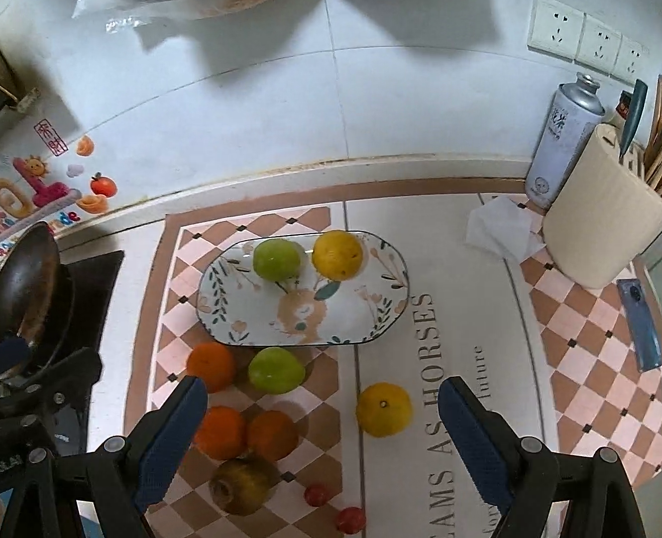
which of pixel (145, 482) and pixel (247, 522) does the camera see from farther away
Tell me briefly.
It would be pixel (247, 522).
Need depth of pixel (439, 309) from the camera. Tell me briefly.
I'd estimate 37.1 cm.
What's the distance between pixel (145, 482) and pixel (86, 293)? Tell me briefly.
Around 57.7 cm, point to point.
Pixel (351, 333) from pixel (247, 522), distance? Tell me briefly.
I get 26.2 cm.
